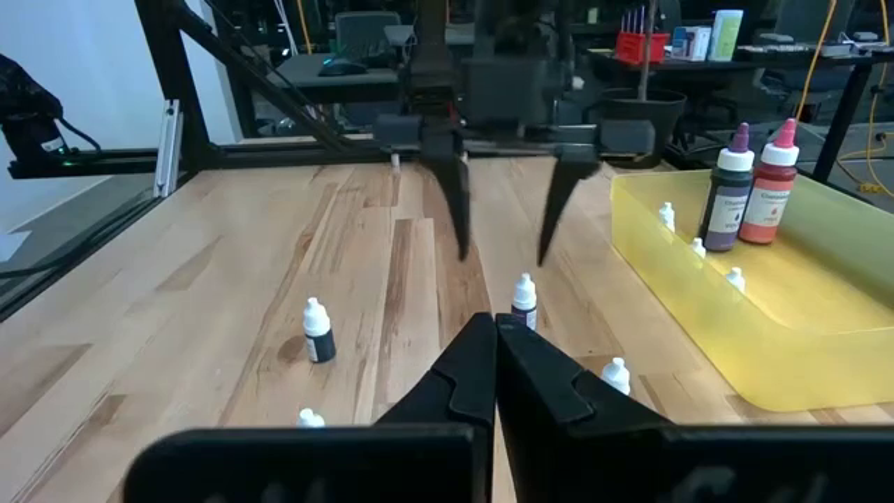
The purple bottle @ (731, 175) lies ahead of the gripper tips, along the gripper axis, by 31.7 centimetres.
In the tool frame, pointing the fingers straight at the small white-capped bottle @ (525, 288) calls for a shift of 4.5 centimetres to the right and 8.5 centimetres down.
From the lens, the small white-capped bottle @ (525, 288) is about 33.2 centimetres away.
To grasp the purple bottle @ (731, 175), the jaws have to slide right.
